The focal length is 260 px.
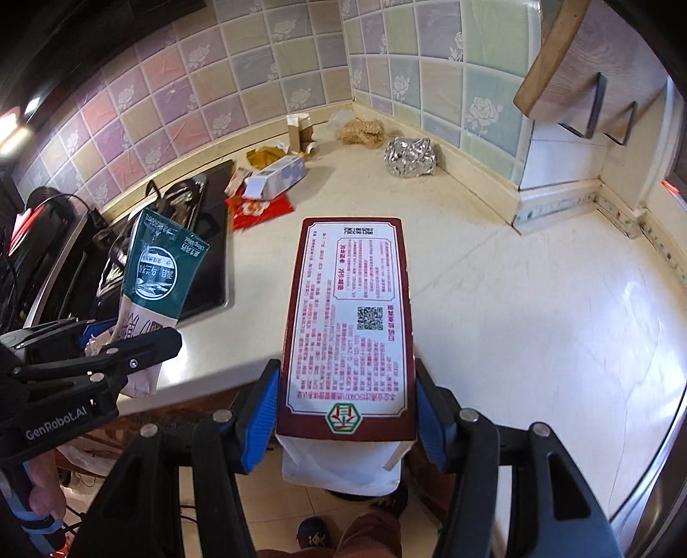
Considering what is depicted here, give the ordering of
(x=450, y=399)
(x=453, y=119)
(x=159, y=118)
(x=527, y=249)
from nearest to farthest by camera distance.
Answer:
(x=450, y=399) < (x=527, y=249) < (x=453, y=119) < (x=159, y=118)

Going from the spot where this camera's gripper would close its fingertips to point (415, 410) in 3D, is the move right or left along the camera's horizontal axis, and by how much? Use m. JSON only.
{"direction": "right", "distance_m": 0.027}

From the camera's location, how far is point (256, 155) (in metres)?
0.38

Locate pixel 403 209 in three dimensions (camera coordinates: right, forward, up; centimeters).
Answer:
(7.2, 30.2, 10.3)

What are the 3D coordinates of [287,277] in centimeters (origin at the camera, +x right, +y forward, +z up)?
(-5.8, 26.3, 1.7)

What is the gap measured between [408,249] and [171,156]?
62.1 centimetres

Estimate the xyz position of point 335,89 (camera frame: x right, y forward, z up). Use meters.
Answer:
(-0.021, 0.501, 0.506)

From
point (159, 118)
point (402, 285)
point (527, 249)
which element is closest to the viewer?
point (402, 285)

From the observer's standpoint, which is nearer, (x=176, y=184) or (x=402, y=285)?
(x=402, y=285)

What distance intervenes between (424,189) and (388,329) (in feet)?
0.92

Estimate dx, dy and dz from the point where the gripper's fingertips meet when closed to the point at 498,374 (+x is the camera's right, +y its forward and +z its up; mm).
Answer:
(120, 45, -27)

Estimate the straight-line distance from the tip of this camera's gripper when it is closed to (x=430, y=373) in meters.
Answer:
0.09

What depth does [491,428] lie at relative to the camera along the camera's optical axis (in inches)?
2.54

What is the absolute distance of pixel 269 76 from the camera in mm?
428

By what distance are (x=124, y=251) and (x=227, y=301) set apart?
0.26 m

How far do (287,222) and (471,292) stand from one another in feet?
0.76

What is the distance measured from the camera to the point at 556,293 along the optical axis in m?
0.20

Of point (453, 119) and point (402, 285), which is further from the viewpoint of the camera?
point (453, 119)

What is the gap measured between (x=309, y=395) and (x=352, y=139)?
461 mm

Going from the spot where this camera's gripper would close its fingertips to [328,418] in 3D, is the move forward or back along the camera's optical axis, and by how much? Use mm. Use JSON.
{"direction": "back", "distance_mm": 36}

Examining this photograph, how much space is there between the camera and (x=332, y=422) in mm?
92

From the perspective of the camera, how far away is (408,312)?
0.376ft

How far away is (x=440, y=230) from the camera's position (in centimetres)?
27.3

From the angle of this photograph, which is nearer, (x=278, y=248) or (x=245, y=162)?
(x=278, y=248)

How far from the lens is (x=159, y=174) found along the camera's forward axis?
49.1cm

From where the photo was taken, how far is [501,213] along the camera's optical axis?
0.27m

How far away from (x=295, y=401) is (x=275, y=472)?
922 mm
